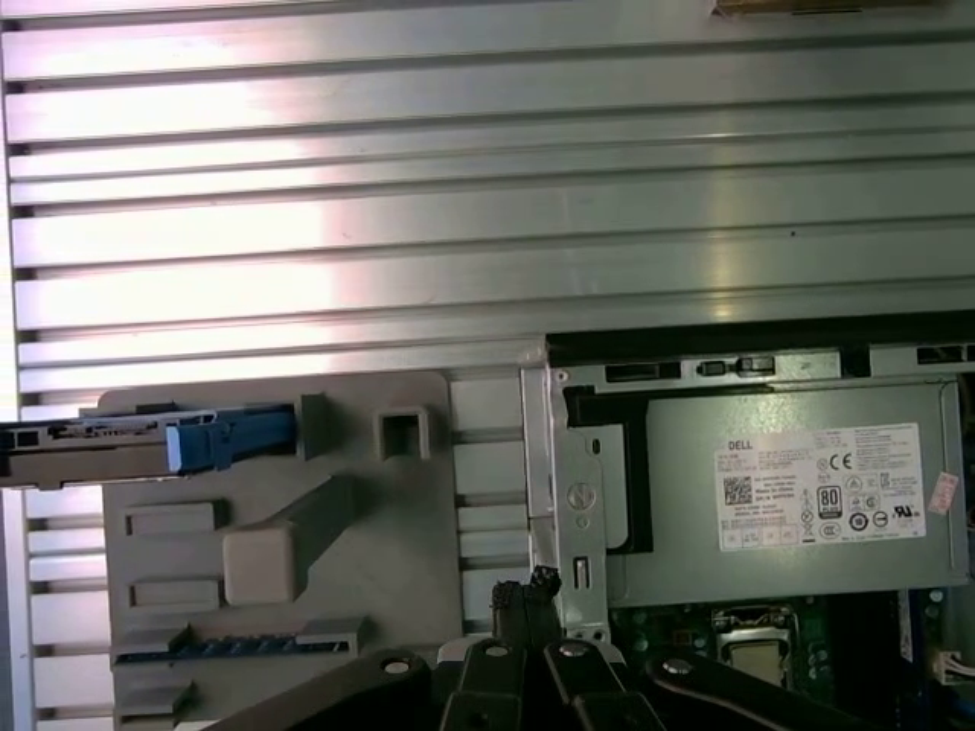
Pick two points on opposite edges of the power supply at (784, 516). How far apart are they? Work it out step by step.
Real size ≈ 7.5 cm
Endpoints: (777, 391), (789, 594)
Apparent size = √((789 − 777)² + (594 − 391)²) = 203 px
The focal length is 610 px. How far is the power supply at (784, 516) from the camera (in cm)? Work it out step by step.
Distance = focal length × real size ÷ apparent size = 610 × 7.5 ÷ 203 = 22.5 cm
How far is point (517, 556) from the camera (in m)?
0.377
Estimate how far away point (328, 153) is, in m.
0.380
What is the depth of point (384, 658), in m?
0.106
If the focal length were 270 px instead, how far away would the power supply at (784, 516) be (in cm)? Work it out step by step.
Distance = focal length × real size ÷ apparent size = 270 × 7.5 ÷ 203 = 10.0 cm
